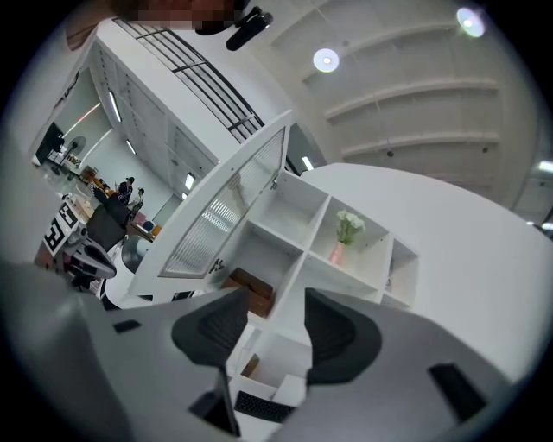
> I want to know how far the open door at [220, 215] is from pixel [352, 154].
~5.549 metres
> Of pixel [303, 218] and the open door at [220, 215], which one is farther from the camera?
pixel [303, 218]
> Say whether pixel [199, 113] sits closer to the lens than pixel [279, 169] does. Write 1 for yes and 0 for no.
0
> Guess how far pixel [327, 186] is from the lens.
~1.930 metres
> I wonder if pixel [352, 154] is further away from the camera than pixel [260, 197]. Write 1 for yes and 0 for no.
1
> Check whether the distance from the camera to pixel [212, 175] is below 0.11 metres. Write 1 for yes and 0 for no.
0
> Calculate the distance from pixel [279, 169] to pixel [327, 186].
~1.575 metres
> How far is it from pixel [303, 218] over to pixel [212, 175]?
~0.649 metres
